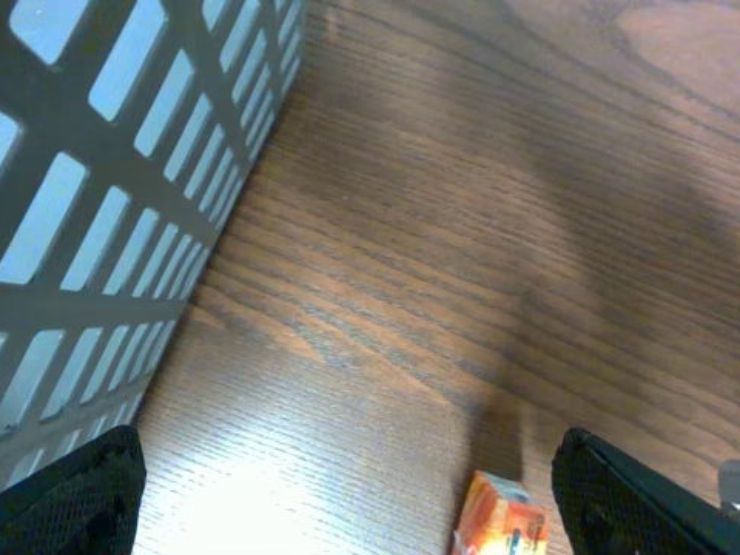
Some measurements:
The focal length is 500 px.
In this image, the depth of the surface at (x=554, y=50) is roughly 303 mm.
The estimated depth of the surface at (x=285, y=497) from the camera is 266 mm.
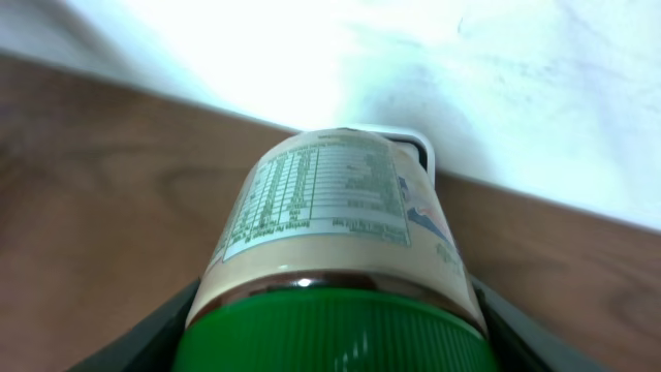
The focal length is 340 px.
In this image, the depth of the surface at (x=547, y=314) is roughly 295 mm.
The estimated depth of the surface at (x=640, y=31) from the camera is 192 mm.
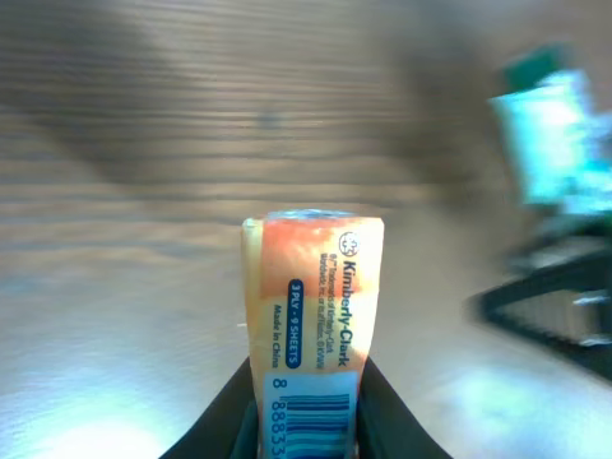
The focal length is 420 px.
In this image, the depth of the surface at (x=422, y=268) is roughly 369 mm.
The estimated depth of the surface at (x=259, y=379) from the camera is 74 mm.
